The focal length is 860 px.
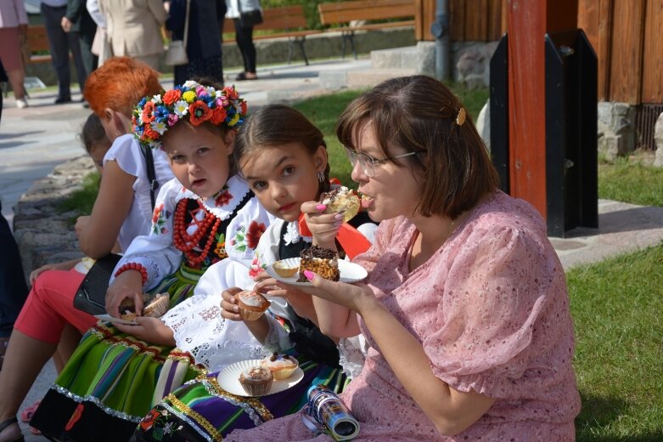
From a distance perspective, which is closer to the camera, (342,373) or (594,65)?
(342,373)

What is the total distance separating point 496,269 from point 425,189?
284 millimetres

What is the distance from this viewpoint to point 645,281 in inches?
163

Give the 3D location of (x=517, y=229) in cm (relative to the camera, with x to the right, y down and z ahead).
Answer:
(41, 2, 192)

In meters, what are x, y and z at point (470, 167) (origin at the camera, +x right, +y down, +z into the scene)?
(0.33, -0.13, 2.04)

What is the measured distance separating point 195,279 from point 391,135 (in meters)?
1.49

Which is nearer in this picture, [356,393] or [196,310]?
[356,393]

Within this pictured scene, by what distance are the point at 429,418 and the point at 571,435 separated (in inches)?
14.3

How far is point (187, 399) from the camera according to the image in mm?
2533

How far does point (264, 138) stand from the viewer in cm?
280

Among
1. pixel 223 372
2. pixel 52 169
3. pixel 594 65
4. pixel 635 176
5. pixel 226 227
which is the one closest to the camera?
pixel 223 372

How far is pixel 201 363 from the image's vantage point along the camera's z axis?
2.82 metres

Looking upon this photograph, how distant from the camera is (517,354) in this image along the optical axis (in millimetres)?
1871

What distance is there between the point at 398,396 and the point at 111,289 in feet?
5.11

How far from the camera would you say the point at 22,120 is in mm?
12352

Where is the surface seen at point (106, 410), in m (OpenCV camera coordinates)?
(-0.78, 0.65, 2.97)

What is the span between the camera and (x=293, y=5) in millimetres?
19953

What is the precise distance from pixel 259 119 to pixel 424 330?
1100mm

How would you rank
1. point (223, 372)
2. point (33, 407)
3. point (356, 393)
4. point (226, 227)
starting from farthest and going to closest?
point (33, 407) → point (226, 227) → point (223, 372) → point (356, 393)

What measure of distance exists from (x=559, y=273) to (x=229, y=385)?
1.09m

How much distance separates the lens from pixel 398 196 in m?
2.09

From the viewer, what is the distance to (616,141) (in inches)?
277
